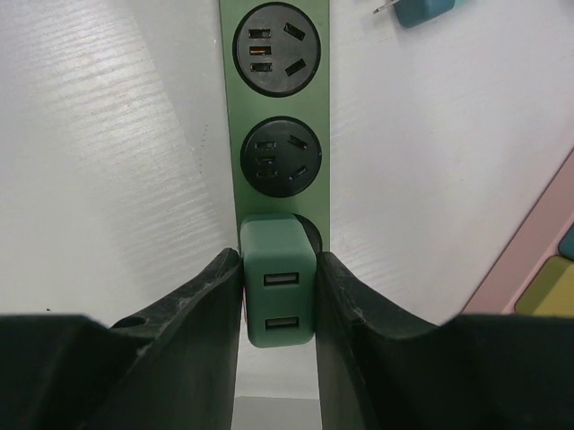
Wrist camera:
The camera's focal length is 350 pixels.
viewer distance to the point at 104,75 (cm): 16.0
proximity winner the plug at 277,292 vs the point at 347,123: plug at 277,292
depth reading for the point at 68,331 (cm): 3.3
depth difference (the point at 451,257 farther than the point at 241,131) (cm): 7.1
